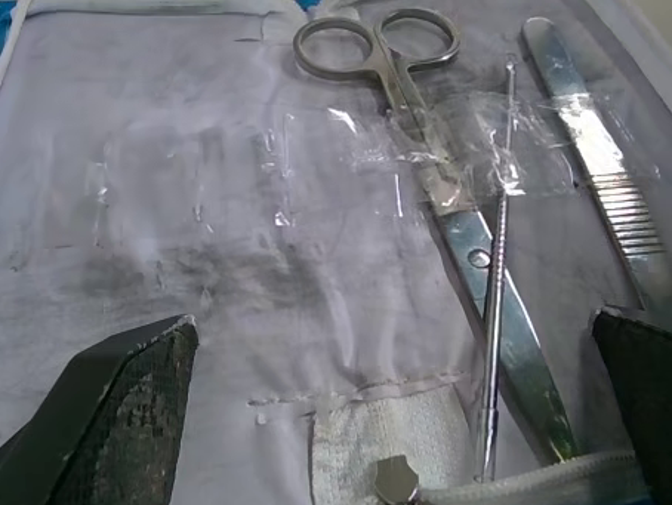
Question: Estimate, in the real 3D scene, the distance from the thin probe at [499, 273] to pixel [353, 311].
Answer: around 2.9 centimetres

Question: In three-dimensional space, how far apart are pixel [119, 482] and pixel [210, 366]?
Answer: around 3.5 centimetres

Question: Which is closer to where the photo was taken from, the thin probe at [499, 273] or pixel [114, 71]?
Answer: the thin probe at [499, 273]

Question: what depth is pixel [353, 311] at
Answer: around 10.6 centimetres

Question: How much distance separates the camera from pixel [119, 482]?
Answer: around 6.7 centimetres

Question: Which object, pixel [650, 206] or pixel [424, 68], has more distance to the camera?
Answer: pixel [424, 68]

